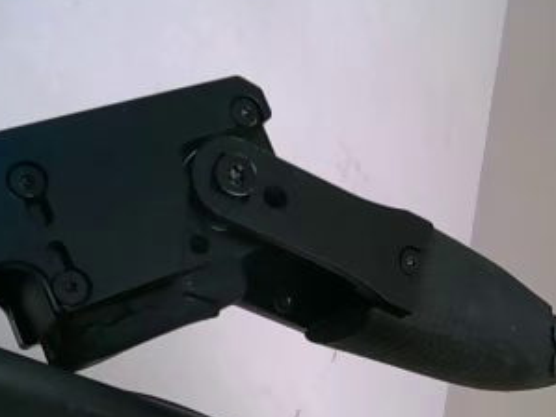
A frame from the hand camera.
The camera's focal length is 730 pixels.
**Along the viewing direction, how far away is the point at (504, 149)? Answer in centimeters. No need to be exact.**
About 64 cm

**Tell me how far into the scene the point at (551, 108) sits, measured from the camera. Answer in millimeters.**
About 643 mm

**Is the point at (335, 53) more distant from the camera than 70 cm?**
Nope

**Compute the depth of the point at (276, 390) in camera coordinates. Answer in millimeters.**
About 361 mm

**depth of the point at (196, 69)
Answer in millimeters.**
About 319 mm

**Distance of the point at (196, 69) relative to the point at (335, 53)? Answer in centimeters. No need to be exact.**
About 13 cm

